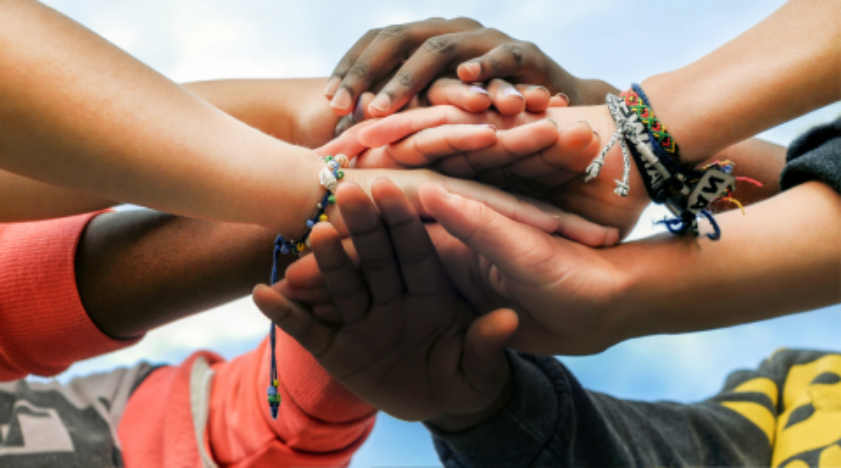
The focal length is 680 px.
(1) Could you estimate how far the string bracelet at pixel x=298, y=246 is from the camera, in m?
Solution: It's roughly 0.394 m from the lens.
